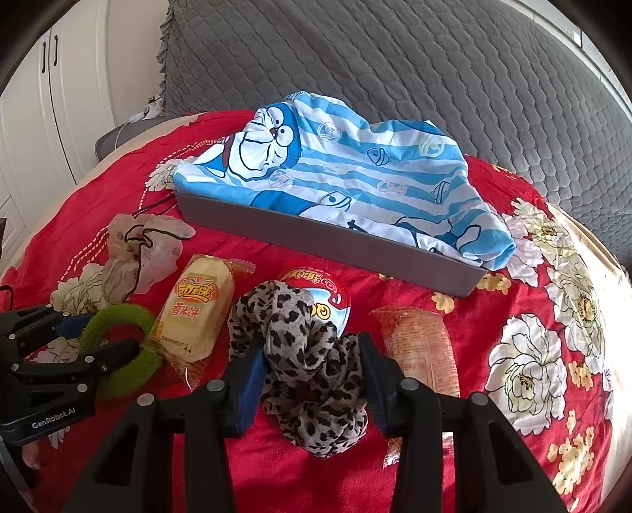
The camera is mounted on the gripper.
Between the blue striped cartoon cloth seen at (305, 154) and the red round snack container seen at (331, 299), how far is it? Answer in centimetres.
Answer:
27.5 cm
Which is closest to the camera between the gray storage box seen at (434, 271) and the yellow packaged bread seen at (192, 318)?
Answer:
the yellow packaged bread
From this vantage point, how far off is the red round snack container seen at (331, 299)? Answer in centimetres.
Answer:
13.8 cm
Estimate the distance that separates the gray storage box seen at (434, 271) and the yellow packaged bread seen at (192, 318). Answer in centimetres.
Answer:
17.5 cm
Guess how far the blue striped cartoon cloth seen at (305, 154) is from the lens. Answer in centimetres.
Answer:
33.1 cm
